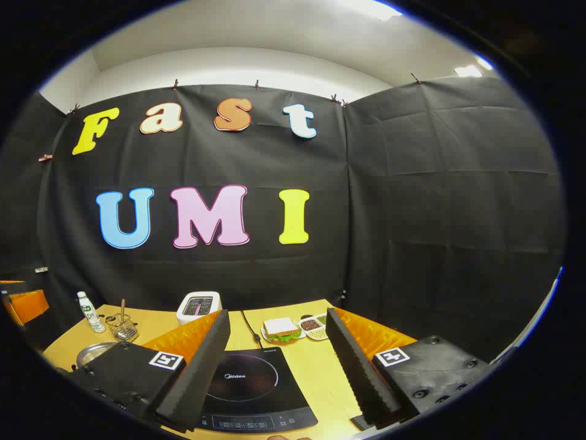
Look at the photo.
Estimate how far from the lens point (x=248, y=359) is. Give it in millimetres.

The camera sees point (x=248, y=359) at a depth of 382 mm.

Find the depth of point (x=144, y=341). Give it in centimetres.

Looking through the camera, point (x=144, y=341) is about 41.5 cm away.

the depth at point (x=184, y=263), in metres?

Measured from the camera, point (x=184, y=263) is 0.806 m away.

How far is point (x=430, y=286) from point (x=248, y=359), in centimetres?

A string stretched from point (x=430, y=286) to point (x=248, y=359) would measure 80.4 cm.

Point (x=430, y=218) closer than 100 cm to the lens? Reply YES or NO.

YES

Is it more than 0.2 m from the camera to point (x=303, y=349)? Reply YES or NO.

YES

